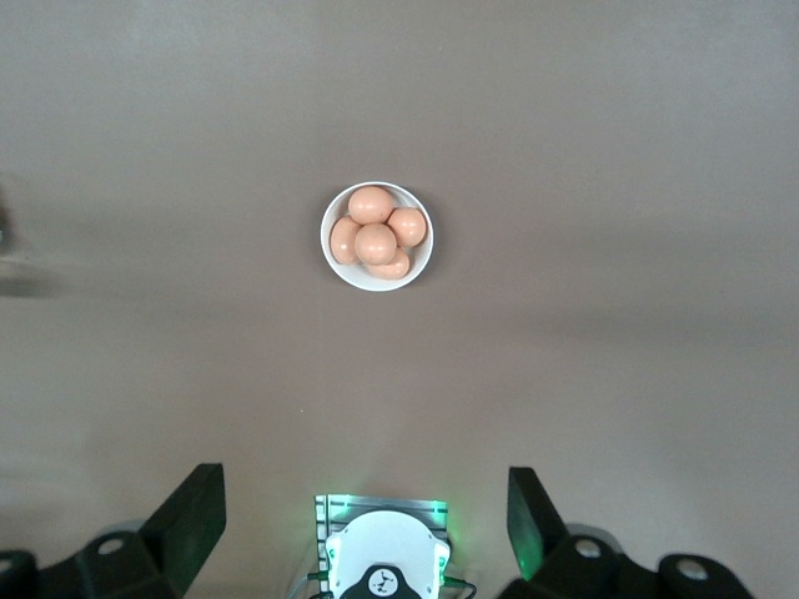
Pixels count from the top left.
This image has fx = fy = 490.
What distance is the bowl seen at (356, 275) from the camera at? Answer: approx. 53.9 centimetres
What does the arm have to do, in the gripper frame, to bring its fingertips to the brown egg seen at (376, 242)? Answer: 1.3 centimetres left, then 8.1 centimetres up, then 34.1 centimetres forward
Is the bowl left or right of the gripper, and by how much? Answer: 3.7 centimetres left
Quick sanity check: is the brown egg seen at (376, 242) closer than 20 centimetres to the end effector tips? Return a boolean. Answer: false
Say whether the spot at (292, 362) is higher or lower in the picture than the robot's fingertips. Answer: higher
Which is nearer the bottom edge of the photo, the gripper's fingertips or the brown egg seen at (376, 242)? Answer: the gripper's fingertips
